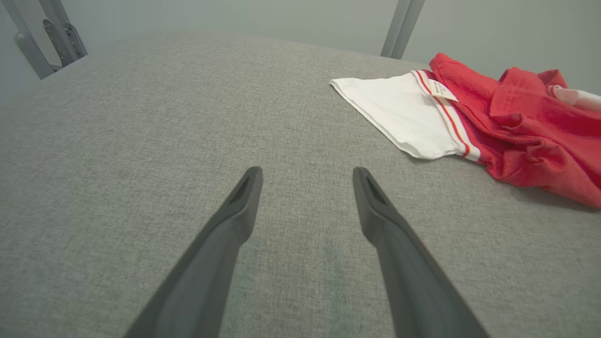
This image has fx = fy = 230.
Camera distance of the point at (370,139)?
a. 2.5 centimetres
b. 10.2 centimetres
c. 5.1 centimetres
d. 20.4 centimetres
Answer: d. 20.4 centimetres
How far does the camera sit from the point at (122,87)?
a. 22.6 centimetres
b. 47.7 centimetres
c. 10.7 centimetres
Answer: a. 22.6 centimetres
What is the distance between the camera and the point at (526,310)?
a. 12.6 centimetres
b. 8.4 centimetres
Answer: a. 12.6 centimetres
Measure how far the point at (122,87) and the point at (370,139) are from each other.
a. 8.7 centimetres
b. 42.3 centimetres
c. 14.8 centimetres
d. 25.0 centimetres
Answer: d. 25.0 centimetres
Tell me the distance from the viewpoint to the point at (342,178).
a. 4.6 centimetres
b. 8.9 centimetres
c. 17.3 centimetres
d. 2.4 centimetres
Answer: c. 17.3 centimetres
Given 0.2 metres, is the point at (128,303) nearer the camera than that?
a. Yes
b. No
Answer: a. Yes
